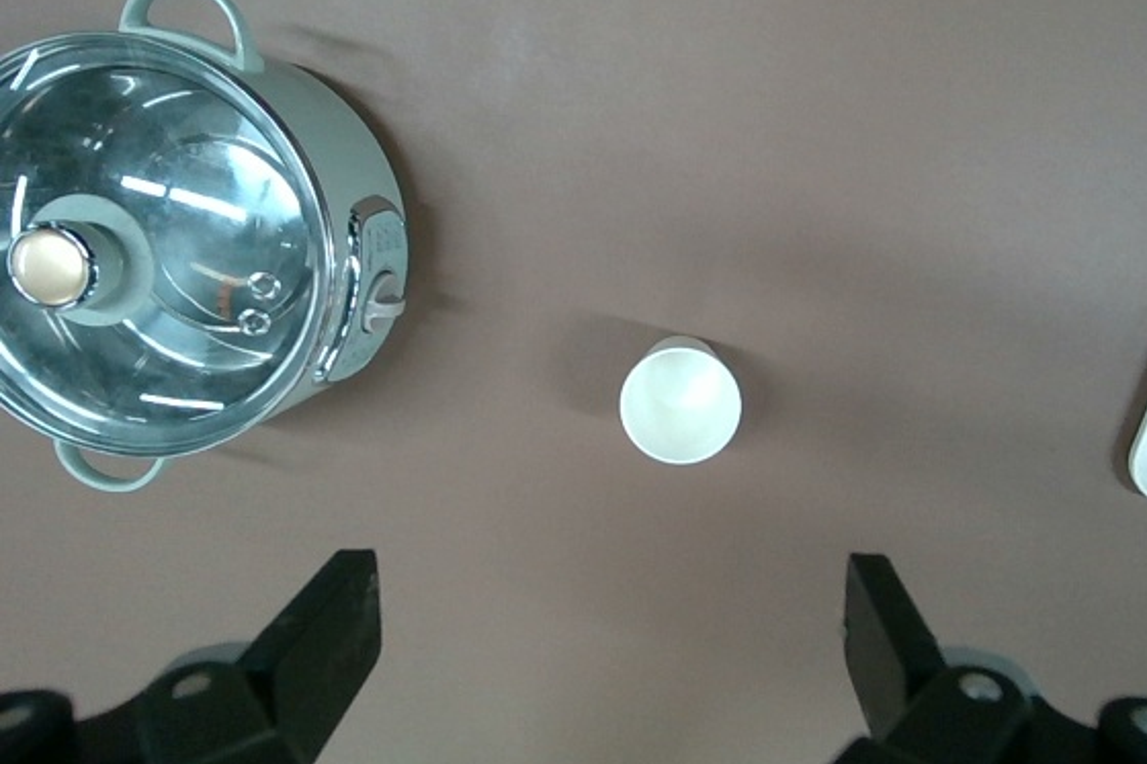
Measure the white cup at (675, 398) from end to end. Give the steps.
Physical size ≈ 7.6 cm
Endpoints: (639, 362), (723, 446)
Size in pixels = √((723 - 639)² + (446 - 362)²) = 119 px
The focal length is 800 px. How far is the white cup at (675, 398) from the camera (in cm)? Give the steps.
Distance = focal length · physical size / size in pixels = 800 · 7.6 / 119 = 51.1 cm
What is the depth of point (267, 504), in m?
0.613
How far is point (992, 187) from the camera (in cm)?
55.9
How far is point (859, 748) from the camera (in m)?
0.088
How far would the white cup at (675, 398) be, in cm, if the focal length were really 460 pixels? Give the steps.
Distance = focal length · physical size / size in pixels = 460 · 7.6 / 119 = 29.4 cm
